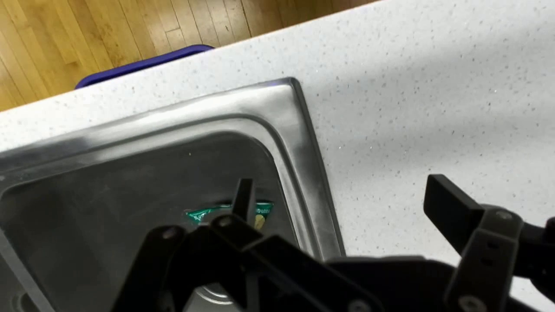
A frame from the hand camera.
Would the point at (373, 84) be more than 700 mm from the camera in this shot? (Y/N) N
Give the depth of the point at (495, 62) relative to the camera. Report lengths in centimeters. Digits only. 28.8
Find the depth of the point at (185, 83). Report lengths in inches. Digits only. 12.3
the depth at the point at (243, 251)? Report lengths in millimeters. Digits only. 94
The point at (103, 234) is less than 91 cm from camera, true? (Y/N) Y
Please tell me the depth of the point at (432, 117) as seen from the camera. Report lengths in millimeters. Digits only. 309
